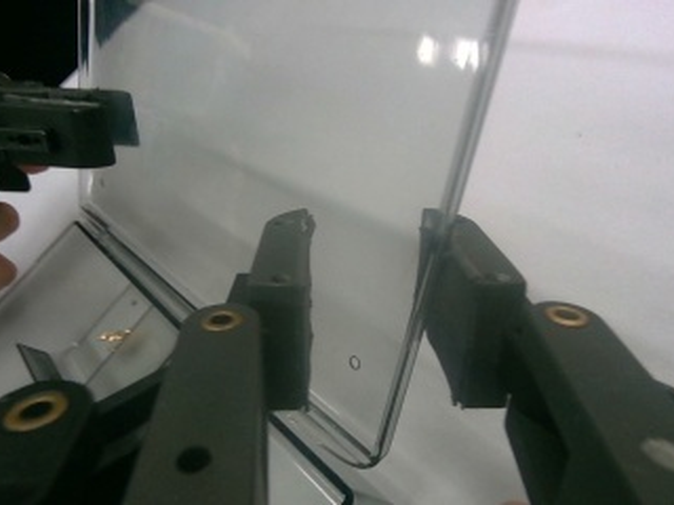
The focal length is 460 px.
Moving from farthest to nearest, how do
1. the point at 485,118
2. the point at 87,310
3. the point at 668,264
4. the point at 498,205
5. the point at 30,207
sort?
the point at 30,207 → the point at 87,310 → the point at 485,118 → the point at 498,205 → the point at 668,264

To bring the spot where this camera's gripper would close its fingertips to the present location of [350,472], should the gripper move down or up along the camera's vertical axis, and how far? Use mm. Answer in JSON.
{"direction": "down", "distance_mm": 62}

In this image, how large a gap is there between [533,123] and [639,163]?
0.043 m

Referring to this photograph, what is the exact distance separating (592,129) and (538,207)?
0.040 meters

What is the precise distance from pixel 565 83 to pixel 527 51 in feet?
0.099

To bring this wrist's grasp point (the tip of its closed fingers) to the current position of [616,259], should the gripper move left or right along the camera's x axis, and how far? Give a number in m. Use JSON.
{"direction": "right", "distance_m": 0.080}

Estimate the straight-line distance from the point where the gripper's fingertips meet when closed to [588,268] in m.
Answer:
0.080

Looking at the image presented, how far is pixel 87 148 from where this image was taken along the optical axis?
171 mm

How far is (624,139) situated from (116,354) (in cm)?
23.0

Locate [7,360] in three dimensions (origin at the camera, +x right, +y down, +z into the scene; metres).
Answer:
(-0.155, 0.051, 0.212)

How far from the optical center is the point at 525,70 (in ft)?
0.668

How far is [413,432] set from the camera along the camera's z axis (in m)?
0.142

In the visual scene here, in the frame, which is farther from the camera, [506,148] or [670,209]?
[506,148]

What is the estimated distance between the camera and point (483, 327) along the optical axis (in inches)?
3.03

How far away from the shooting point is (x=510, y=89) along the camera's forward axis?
0.201 metres

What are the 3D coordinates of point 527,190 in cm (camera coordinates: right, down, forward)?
(7.1, -2.3, 17.0)

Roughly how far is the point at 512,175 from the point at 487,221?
0.074 ft

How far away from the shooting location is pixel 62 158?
0.171m

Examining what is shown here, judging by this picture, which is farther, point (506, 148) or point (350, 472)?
point (506, 148)

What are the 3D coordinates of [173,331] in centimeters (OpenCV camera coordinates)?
(-7.4, 3.6, 20.5)

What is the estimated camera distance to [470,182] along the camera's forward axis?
0.184m

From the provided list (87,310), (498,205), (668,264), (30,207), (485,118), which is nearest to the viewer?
(668,264)

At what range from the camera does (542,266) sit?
0.153m

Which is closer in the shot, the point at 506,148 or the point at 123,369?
the point at 506,148

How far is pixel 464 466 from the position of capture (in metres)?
0.131

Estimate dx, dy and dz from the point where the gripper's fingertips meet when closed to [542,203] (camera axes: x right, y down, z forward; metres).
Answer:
(0.066, -0.024, 0.053)
